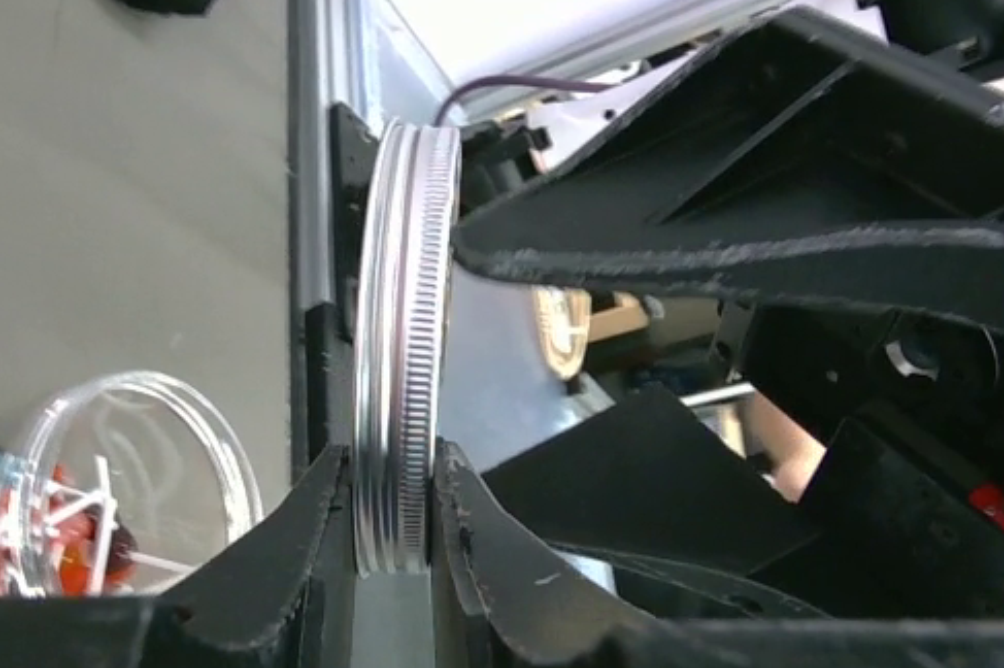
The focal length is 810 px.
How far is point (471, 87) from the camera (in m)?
0.862
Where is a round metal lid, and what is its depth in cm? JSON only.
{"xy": [405, 337], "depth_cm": 11.7}
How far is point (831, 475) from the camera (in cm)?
20.0
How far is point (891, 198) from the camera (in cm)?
14.3
